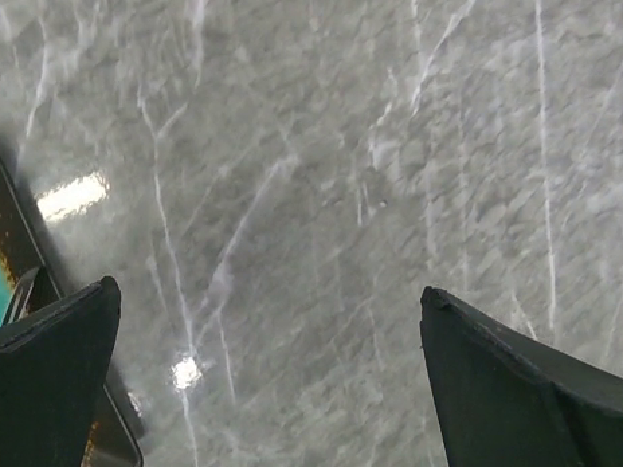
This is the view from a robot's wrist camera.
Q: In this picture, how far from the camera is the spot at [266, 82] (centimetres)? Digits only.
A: 33.7
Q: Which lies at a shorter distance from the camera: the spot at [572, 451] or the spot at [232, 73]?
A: spot at [572, 451]
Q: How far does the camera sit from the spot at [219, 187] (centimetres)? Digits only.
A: 32.9
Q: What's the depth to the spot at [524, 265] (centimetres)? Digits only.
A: 40.6
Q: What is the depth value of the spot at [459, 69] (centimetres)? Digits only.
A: 38.3
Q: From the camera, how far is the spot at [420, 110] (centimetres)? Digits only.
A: 37.4
